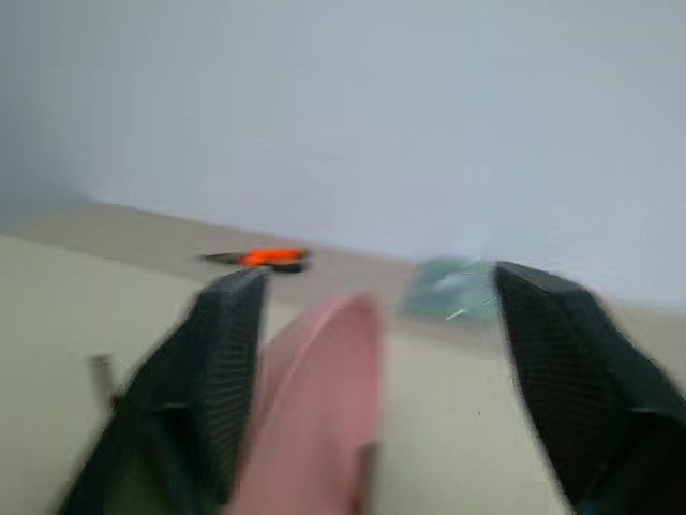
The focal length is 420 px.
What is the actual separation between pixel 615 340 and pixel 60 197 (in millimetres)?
1016

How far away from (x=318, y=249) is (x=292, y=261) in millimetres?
82

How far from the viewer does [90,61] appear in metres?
0.78

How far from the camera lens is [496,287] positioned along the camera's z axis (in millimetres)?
103

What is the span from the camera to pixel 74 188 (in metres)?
0.84

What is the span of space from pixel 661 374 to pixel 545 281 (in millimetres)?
26

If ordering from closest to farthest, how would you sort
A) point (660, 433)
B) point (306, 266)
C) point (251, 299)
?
point (660, 433)
point (251, 299)
point (306, 266)

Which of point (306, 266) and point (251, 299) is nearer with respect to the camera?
point (251, 299)

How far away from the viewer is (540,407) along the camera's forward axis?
77 mm

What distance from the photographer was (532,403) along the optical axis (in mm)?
80

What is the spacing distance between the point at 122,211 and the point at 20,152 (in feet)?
0.81

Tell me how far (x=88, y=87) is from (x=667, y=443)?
955mm

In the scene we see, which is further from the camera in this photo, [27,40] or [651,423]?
[27,40]

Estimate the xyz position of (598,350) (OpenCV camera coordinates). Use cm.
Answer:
(4.0, 1.4, 6.4)

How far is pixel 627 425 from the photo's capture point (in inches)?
2.32

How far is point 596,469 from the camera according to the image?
0.212 feet

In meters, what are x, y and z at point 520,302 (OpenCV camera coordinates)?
(0.037, 0.009, 0.086)

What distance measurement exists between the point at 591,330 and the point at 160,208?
32.74 inches

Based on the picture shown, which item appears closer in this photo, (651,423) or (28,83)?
(651,423)

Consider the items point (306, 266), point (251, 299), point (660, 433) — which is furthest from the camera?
point (306, 266)

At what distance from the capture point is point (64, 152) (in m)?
0.83

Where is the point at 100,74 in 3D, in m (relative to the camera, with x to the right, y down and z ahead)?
(-0.440, -0.339, 0.776)

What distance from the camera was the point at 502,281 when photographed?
3.83 inches
